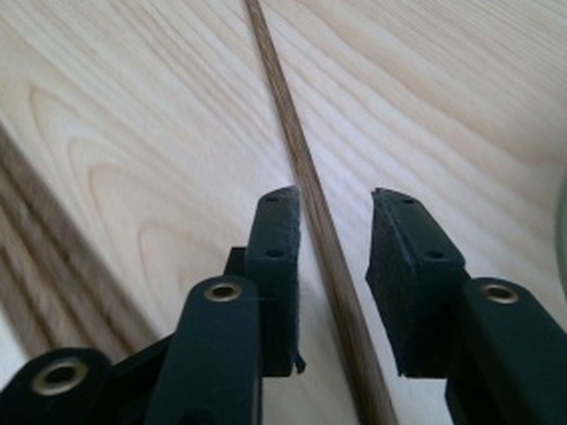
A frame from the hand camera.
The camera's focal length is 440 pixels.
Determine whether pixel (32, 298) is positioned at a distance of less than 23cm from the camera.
Yes.

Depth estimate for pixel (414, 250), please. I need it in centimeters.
Approximately 7.6cm.

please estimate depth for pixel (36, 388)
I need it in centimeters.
Approximately 5.6cm.

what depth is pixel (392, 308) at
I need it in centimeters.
Approximately 8.5cm.

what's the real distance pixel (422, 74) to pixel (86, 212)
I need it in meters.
Approximately 0.137m.

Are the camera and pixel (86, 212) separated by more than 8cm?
Yes.

